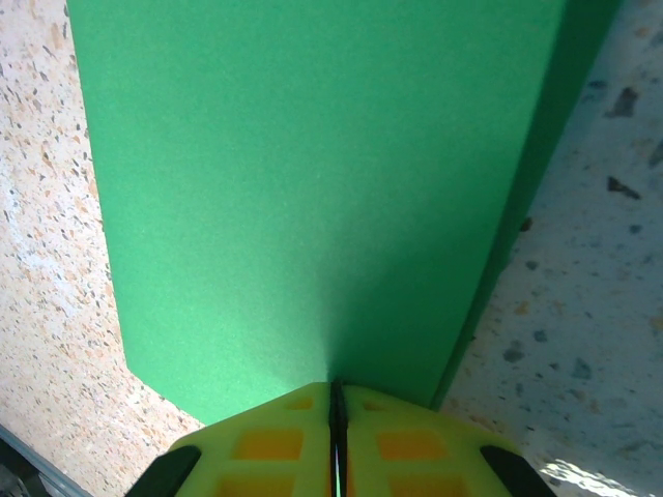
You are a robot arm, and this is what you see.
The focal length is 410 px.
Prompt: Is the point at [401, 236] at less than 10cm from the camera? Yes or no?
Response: yes

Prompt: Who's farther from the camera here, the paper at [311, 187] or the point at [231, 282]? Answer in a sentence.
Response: The point at [231, 282] lies farther out.

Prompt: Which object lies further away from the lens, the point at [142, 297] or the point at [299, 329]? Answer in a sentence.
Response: The point at [142, 297] is more distant.

